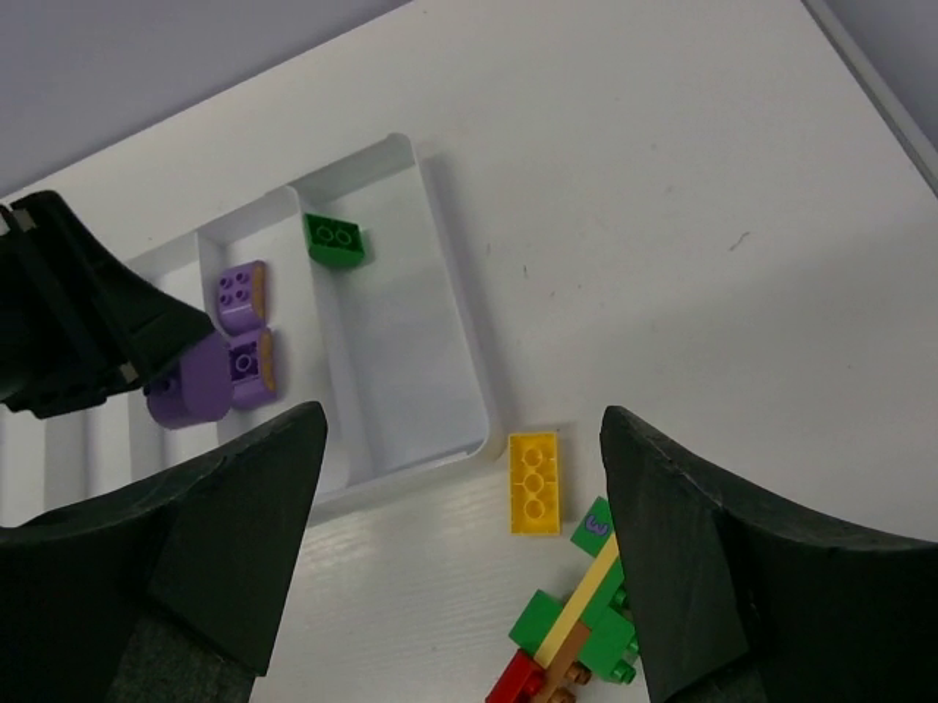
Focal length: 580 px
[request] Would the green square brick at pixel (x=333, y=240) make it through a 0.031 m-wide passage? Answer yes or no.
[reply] no
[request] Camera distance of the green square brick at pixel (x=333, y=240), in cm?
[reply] Roughly 46 cm from the viewpoint.
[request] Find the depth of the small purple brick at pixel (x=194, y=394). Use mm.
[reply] 346 mm, roughly.
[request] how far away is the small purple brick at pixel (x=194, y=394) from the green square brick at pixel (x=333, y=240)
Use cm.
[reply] Approximately 17 cm.
